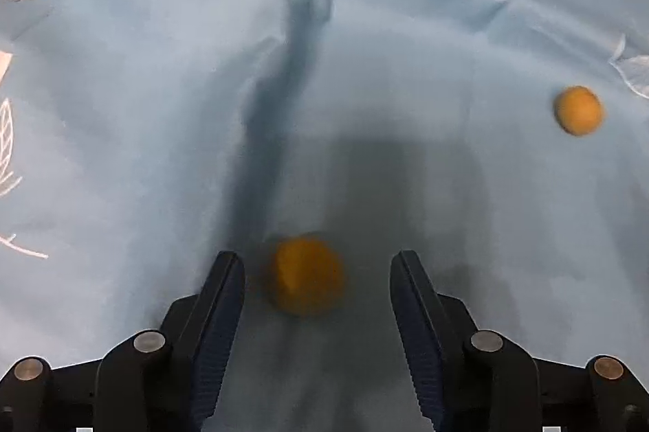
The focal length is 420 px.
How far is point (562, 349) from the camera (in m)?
0.148
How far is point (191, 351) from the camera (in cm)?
7.6
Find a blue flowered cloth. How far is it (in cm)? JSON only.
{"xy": [199, 12], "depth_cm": 16.8}
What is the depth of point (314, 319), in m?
0.144
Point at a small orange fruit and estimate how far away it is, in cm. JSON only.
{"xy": [306, 274], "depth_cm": 13.2}
